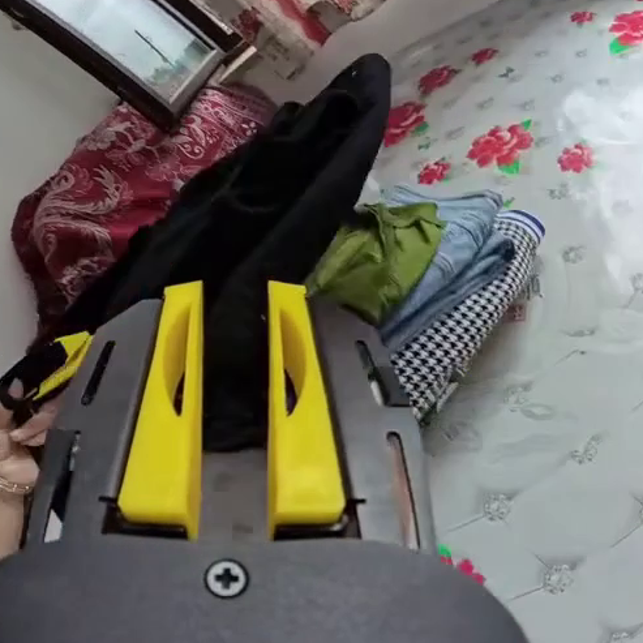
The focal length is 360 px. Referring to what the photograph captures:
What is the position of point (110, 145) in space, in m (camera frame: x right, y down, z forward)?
(-0.592, -0.520, 0.859)

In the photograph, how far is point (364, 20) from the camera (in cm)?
90.5

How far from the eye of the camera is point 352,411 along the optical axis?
0.081 metres

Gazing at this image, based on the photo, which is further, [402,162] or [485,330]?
[402,162]

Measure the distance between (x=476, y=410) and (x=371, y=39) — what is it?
43.72 inches

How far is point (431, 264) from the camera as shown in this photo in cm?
36.6

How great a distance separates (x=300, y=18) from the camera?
873mm

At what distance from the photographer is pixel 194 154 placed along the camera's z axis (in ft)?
3.340

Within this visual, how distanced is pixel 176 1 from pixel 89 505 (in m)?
1.567

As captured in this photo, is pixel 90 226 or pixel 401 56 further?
pixel 401 56

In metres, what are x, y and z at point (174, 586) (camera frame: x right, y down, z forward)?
(-0.018, 0.039, 0.042)

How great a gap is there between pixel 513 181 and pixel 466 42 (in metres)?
0.625

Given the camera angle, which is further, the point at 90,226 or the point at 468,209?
the point at 90,226

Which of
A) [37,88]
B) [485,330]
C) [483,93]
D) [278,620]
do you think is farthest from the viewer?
[37,88]

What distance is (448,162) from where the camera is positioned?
0.718 m

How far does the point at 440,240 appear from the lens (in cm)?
37.5

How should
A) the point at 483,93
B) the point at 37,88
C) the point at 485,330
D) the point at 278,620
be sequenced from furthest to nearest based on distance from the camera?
the point at 37,88
the point at 483,93
the point at 485,330
the point at 278,620

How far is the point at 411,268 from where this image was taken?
36.0 cm

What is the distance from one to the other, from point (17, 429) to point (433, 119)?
3.224 ft

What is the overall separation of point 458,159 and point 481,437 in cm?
53.8

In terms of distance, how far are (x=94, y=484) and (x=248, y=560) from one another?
0.033m

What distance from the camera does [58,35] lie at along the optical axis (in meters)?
0.694

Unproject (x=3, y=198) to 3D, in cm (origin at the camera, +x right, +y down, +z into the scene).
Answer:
(-102.6, -40.7, 84.2)
